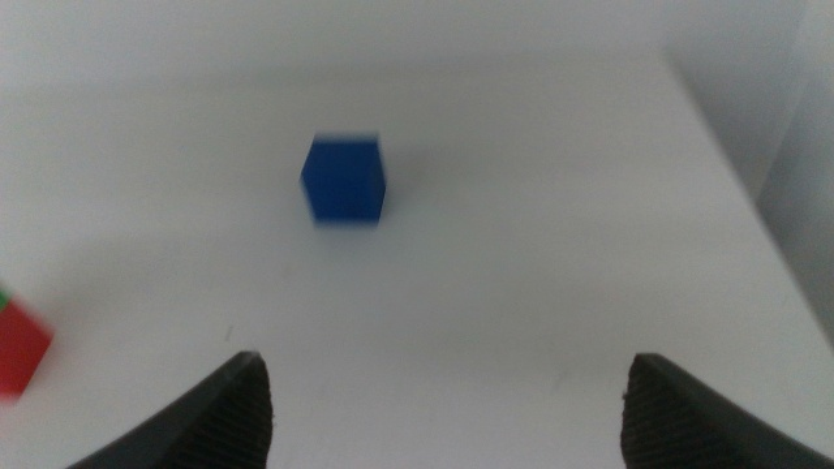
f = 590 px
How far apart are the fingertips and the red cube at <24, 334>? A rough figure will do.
35 cm.
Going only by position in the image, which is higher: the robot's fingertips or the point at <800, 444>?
The robot's fingertips.
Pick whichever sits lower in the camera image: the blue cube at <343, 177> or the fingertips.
The fingertips.
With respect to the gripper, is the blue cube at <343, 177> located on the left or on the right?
Left.
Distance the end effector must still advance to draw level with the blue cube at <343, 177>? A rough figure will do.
30 cm.
